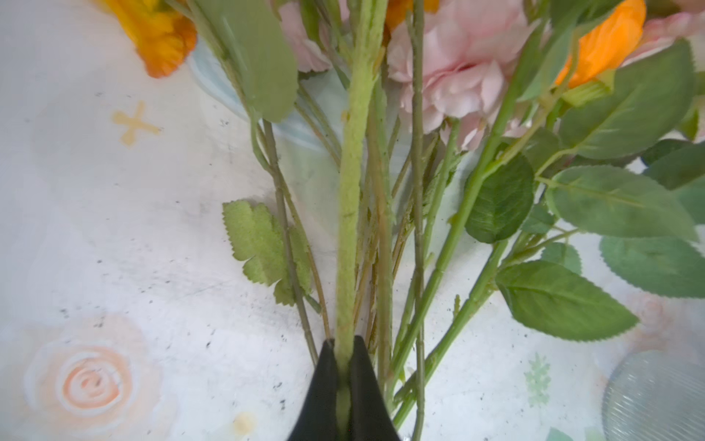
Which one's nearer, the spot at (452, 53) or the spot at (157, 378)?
The spot at (452, 53) is nearer the lens.
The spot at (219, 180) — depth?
About 0.144 metres from the camera.
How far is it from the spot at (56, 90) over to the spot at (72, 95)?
Around 0.008 metres, point to point.
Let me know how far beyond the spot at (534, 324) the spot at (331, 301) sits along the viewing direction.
About 0.035 metres.
